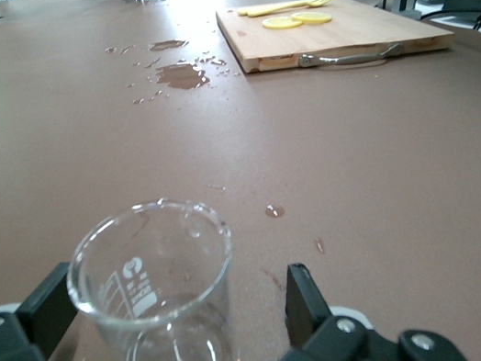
I need the offset from my fingertips to the cup at 153,278 along my own left/right, up/down and forward/back axes. I need it in centimeters. Answer in a sentence. To touch the cup at 153,278, the robot must shift its gripper 1.4 cm left, 0.1 cm down and 0.4 cm back.
